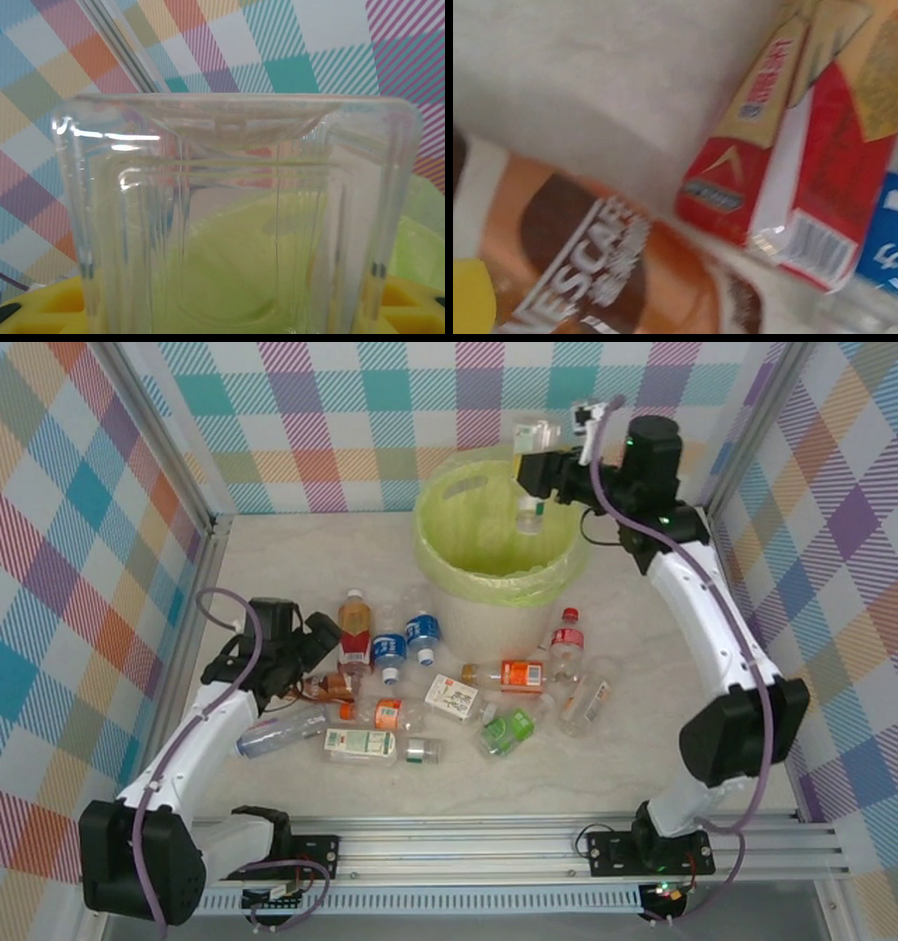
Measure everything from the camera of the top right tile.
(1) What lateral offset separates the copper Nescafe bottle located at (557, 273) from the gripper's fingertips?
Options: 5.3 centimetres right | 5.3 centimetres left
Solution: 5.3 centimetres left
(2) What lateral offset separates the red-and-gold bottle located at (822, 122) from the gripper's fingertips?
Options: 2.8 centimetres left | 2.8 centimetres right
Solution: 2.8 centimetres right
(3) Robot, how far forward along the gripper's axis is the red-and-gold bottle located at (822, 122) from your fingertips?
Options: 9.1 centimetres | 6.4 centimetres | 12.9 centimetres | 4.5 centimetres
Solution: 9.1 centimetres
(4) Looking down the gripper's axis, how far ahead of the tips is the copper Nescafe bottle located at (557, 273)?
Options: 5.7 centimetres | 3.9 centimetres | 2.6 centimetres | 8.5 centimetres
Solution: 3.9 centimetres
